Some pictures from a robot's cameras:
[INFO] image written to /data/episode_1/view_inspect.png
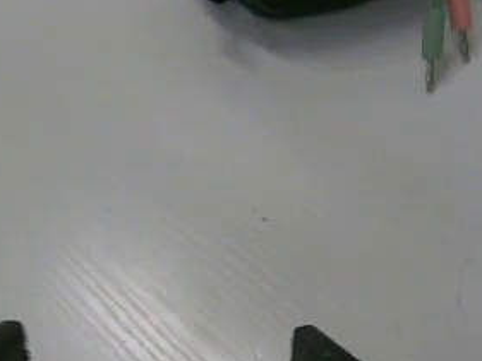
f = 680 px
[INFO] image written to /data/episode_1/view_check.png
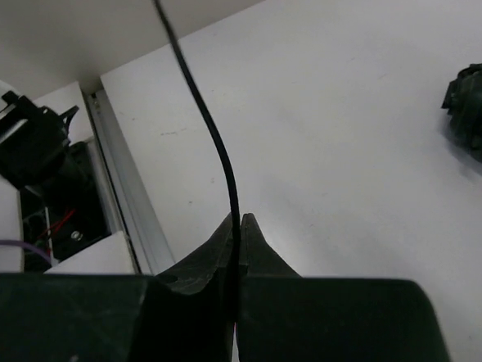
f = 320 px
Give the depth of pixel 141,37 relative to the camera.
The camera is 24.9 inches from pixel 141,37.
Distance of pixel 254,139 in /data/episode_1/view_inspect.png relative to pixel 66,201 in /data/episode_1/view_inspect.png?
Roughly 3.6 inches in a straight line.
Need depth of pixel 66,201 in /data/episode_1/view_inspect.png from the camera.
That's 12.1 inches.
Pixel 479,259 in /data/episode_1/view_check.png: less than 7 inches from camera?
No.
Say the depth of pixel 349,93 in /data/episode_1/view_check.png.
18.1 inches from the camera.
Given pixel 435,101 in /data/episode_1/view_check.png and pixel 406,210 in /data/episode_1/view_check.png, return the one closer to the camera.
Pixel 406,210 in /data/episode_1/view_check.png sits closer.
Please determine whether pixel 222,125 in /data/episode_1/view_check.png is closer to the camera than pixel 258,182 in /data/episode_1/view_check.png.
No.
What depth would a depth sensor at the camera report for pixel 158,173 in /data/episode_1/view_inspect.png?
12.1 inches from the camera.
